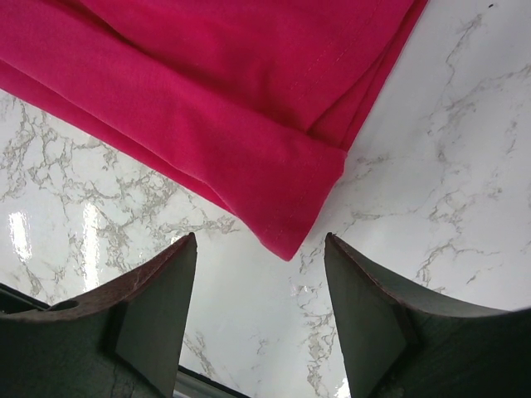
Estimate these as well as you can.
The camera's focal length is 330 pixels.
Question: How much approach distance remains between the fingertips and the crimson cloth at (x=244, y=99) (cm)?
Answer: 7 cm forward.

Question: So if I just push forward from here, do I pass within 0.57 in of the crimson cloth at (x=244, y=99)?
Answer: No

